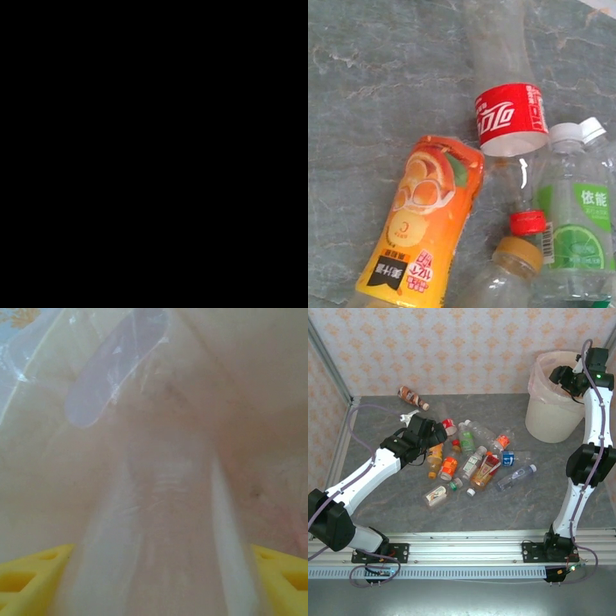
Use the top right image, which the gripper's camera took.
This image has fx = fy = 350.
What lateral correction lines the TCP up with the orange-label bottle at (x=428, y=229)? Reply in plain English.
Answer:
I'd say 3.3 centimetres left.
the tan cap at (x=520, y=253) less than 25 centimetres from the end effector fingertips
Answer:
Yes
my fingertips and the red-label bottle at (x=509, y=120), less than 10 centimetres apart?
Answer:
No
